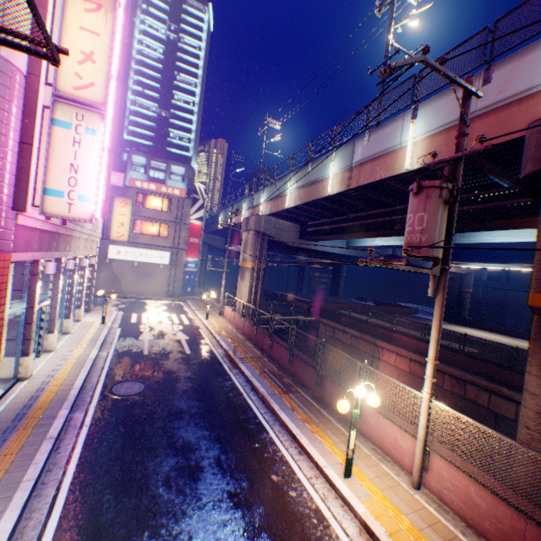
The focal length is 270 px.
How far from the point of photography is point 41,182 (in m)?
8.64

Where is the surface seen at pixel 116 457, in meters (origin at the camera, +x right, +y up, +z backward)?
(-3.83, -4.65, -6.72)

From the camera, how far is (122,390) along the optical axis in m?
9.96

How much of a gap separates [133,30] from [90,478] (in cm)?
7258

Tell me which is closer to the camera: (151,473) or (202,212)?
(151,473)

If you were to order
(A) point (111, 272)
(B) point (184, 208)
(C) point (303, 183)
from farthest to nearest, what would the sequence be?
1. (B) point (184, 208)
2. (A) point (111, 272)
3. (C) point (303, 183)

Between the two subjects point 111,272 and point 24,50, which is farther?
point 111,272

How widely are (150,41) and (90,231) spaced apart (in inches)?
2328

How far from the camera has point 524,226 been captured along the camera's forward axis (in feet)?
36.7

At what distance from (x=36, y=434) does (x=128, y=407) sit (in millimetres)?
2421

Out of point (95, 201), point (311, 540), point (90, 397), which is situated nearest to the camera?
point (311, 540)

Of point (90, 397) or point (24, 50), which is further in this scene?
point (90, 397)

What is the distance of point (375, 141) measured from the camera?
12.3m

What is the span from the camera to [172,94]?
55969mm

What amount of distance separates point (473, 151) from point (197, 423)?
34.1ft

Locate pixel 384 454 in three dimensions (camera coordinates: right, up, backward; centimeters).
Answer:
(323, -522, -768)

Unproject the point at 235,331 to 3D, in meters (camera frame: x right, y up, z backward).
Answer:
(-2.51, -4.39, -19.39)

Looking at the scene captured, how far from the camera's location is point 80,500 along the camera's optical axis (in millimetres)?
5500

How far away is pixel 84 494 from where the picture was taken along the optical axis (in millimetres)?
5637

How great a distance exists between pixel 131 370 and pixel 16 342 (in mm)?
4044

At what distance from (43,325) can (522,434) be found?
639 inches

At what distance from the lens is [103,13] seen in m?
8.19

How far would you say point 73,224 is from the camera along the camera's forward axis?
40.0 feet
